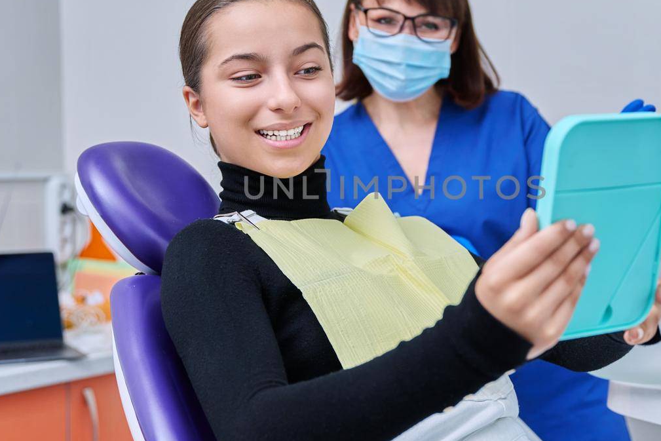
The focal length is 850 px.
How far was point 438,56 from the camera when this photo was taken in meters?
1.63

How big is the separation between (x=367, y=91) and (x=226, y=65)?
0.85 m

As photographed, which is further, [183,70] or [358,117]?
[358,117]

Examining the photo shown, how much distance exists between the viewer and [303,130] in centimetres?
101

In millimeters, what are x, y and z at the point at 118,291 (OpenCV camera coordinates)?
(-249, 84, 1025)

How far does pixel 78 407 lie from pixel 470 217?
0.93 m

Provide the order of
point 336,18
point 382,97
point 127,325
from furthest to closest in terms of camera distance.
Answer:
point 336,18 > point 382,97 > point 127,325

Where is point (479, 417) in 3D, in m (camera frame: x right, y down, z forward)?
(0.16, 0.21, 0.92)

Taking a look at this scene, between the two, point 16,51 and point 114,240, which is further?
point 16,51

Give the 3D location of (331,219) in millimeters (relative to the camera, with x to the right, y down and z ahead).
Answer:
(2, -1, 1104)

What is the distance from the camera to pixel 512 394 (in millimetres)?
1016

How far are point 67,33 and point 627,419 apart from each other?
79.8 inches

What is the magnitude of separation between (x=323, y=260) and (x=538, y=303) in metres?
0.39

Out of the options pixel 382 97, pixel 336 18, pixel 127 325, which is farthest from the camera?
pixel 336 18

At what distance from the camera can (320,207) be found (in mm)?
1099

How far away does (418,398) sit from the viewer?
2.16 ft

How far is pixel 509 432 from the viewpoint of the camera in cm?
95

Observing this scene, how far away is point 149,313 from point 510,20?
149 cm

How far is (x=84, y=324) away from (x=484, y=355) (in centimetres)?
166

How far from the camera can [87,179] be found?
1085 mm

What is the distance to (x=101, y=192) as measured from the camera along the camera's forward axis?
42.2 inches

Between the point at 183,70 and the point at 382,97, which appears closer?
the point at 183,70

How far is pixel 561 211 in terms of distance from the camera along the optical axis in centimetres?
63
